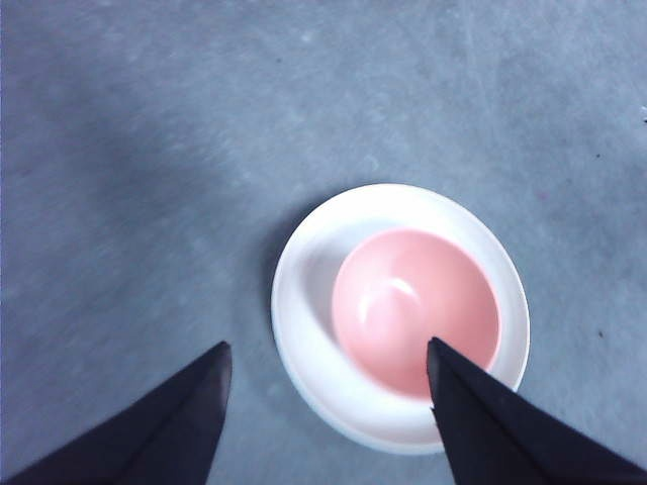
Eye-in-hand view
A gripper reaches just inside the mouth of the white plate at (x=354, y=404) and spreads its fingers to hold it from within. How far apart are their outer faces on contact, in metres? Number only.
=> 0.187
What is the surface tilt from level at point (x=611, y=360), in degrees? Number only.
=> 0
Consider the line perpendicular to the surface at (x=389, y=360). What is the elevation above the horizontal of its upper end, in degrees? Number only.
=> 39
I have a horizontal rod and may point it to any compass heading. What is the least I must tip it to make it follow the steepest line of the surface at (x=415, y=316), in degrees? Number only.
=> 15
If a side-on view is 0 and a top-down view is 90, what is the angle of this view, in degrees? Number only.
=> 68
